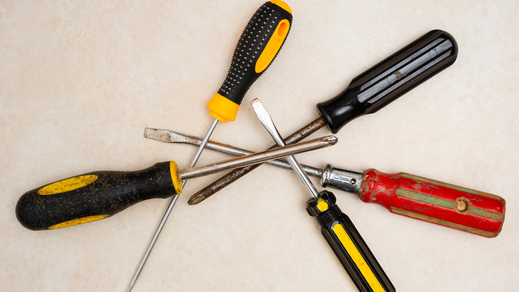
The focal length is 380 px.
> How far should the jaws open to grab the dirty black and yellow handle at (x=94, y=197)? Round it.
1 inch
> How long is the screwdriver at (x=391, y=190) in actual size? Round it.
9 inches
> Depth to the dirty black and yellow handle at (x=94, y=197), please. Round it.
9 inches
> How far does the chrome shaft at (x=222, y=148) sit from the dirty black and yellow handle at (x=94, y=197)? Round it.
3 inches
> Can you tell how far the screwdriver at (x=391, y=190) is from the camera? Round it.
9 inches
